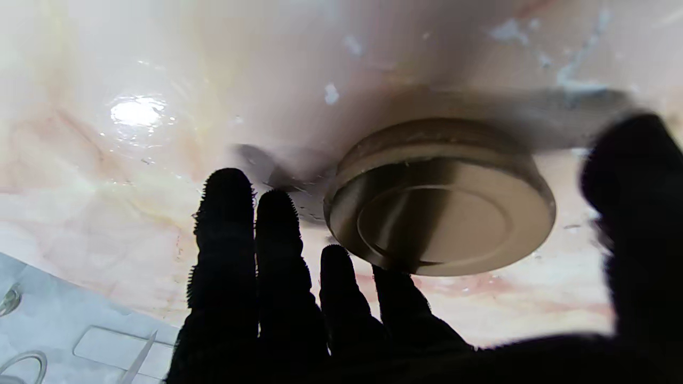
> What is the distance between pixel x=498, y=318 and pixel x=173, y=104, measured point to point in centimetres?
24.6 centimeters
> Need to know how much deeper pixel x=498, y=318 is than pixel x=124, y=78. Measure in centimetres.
10.8 centimeters
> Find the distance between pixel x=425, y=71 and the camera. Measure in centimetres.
8.9 centimeters
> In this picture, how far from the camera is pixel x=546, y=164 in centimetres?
10.8 centimeters
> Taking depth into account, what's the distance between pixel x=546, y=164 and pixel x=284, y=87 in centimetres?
9.9 centimeters
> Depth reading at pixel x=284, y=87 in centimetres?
10.1 centimeters
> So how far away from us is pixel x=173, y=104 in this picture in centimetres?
11.5 centimeters
